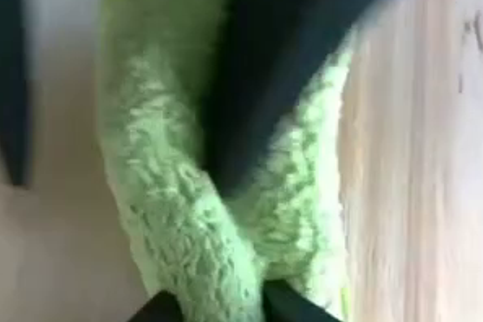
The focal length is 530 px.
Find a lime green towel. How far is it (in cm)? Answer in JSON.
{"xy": [213, 243], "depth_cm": 10.0}
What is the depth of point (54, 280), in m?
0.11
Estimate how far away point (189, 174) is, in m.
0.10
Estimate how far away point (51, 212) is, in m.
0.12
